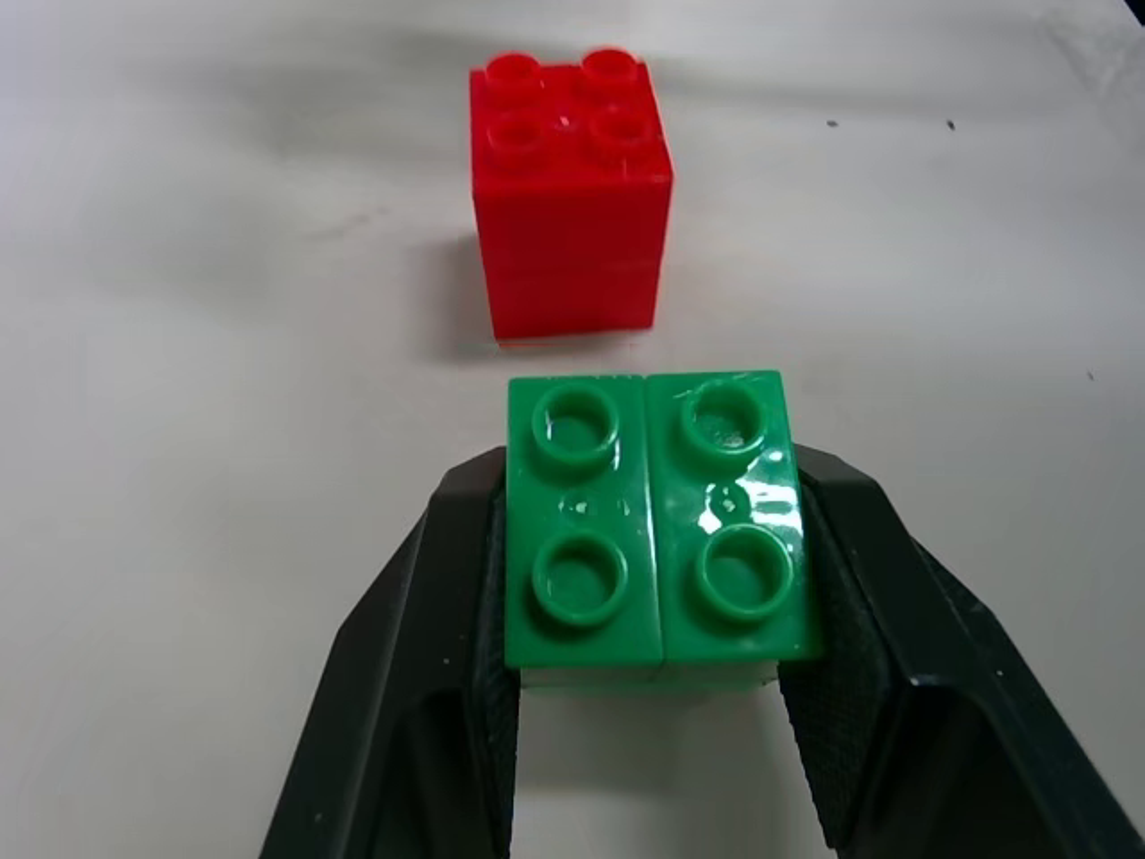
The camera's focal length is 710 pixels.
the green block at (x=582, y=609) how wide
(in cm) Something like 1.5cm.
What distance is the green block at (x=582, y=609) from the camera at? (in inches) Approximately 2.8in.
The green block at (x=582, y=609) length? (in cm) Around 3.4cm long.
